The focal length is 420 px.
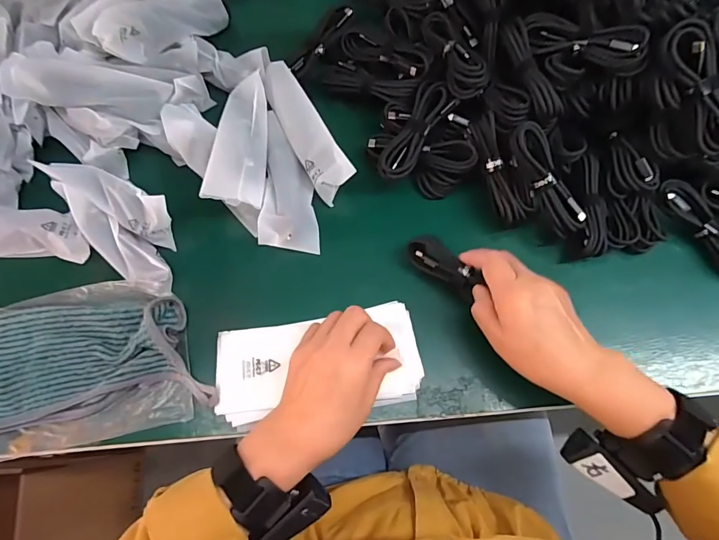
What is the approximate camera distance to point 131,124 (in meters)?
0.428

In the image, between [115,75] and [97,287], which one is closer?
[97,287]

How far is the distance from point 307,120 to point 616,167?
1.004 ft

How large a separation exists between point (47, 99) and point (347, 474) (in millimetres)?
491

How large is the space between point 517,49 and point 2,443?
0.590m

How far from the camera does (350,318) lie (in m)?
0.343

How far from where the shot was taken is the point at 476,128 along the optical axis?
0.412m

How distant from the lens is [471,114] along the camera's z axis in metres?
0.433

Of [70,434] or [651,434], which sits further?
[70,434]

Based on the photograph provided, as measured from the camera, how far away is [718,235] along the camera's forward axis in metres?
0.413

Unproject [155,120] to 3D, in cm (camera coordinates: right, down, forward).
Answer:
(-21.7, -15.8, 43.9)

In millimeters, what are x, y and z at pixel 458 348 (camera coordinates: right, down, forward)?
(93, 75, 393)

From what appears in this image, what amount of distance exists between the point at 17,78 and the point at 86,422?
334 mm

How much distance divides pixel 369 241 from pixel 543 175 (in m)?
0.176

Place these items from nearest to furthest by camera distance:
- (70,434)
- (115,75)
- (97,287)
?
(70,434)
(97,287)
(115,75)

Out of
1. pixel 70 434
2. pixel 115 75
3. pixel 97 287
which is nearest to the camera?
pixel 70 434

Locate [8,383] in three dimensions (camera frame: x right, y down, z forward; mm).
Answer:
(-321, 104, 358)

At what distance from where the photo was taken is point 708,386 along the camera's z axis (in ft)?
1.245

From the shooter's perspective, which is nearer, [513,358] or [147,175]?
[513,358]

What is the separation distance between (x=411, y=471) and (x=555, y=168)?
321 mm

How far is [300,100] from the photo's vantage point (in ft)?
1.432

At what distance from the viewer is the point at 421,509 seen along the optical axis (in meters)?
0.348

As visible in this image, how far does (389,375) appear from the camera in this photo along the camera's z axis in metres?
0.363
